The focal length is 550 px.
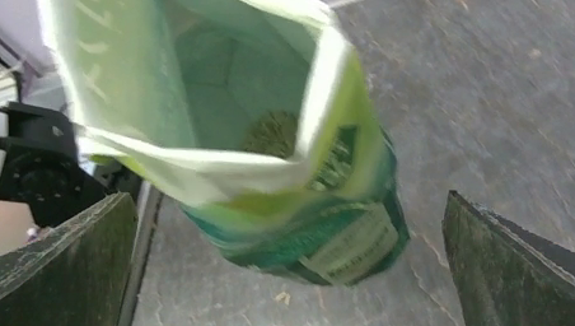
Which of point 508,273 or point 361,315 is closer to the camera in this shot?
point 508,273

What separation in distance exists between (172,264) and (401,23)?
1.085 ft

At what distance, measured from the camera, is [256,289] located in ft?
1.504

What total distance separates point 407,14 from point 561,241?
0.956 feet

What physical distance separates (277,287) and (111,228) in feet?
1.092

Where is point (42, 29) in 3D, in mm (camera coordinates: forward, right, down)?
(786, -353, -192)

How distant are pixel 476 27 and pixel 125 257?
458 mm

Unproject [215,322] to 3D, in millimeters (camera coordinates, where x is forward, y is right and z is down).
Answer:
(458, -59, 131)

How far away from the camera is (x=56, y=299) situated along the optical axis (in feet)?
0.331

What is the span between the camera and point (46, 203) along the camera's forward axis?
0.488 meters

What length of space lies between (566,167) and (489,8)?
0.195 metres

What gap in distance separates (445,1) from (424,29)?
0.133 feet

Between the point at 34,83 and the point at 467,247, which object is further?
the point at 34,83

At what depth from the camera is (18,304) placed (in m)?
0.087

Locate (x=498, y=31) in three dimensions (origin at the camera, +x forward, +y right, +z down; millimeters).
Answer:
(497, 194, -122)

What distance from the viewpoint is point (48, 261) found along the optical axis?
0.325 feet

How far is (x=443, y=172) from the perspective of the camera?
1.450 ft

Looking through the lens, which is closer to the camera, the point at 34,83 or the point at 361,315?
the point at 361,315

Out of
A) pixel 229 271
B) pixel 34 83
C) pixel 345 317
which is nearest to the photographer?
pixel 345 317

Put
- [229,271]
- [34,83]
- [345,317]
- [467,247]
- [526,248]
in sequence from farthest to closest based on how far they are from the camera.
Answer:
[34,83] → [229,271] → [345,317] → [467,247] → [526,248]

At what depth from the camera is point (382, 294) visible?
0.407 m

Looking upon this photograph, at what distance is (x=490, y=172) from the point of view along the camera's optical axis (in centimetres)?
42.3

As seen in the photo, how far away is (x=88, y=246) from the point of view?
11.6 centimetres
